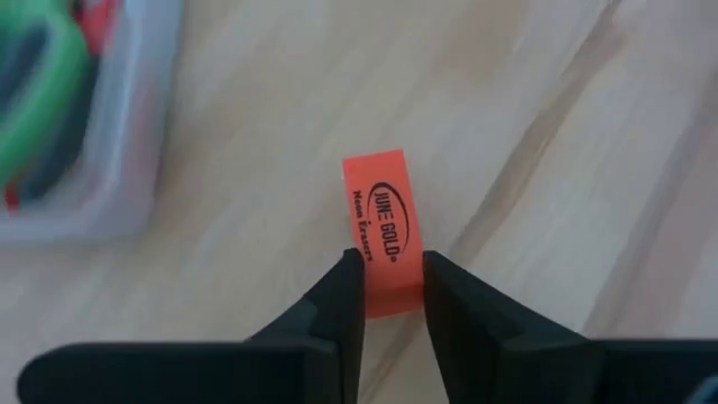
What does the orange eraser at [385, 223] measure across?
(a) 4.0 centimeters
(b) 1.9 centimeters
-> b
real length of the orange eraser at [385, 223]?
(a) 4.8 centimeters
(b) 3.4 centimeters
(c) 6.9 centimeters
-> a
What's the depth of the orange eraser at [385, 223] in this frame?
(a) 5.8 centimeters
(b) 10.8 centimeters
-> b
